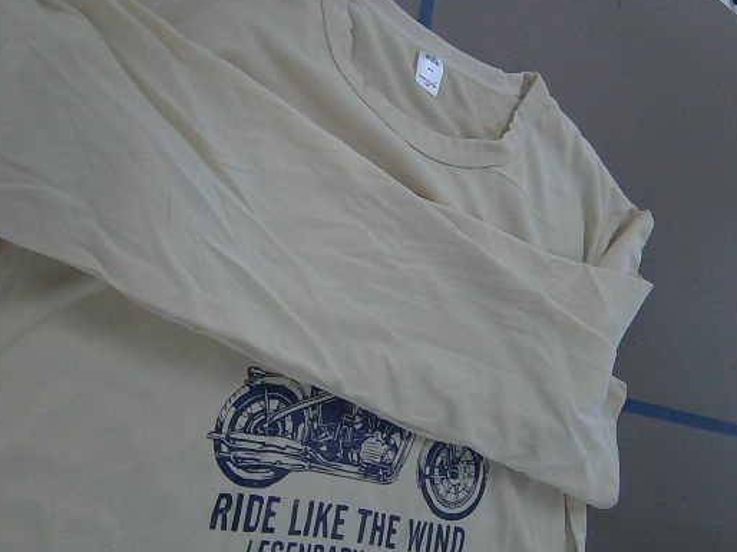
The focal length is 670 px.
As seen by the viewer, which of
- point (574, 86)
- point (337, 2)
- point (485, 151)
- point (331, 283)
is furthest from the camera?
point (574, 86)

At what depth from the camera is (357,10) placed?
1.294ft

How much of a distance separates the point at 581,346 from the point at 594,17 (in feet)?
0.88

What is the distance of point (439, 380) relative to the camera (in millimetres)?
382

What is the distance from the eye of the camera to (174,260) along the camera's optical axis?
0.31m

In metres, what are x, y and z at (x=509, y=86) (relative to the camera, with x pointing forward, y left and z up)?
(0.457, -0.098, 0.131)

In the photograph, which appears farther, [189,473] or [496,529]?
[496,529]

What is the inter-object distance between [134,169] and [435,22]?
224mm

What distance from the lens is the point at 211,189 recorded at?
1.081 feet

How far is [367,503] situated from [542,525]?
13.4cm

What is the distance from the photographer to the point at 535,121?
0.47 m

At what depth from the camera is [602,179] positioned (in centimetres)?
49.3

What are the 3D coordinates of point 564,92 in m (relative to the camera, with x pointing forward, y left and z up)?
(0.489, -0.145, 0.136)

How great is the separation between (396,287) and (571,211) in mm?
171

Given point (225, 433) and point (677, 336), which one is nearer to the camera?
point (225, 433)

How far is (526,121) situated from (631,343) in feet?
0.60

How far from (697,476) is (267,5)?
46.5 cm

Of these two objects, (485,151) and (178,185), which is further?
(485,151)

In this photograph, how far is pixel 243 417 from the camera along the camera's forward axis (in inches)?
12.82

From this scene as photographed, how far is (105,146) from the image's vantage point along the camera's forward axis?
12.01 inches

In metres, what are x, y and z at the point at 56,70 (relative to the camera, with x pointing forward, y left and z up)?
(0.298, 0.139, 0.092)

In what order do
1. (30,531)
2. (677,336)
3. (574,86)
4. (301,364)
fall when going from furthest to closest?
1. (677,336)
2. (574,86)
3. (301,364)
4. (30,531)

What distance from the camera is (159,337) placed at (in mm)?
308
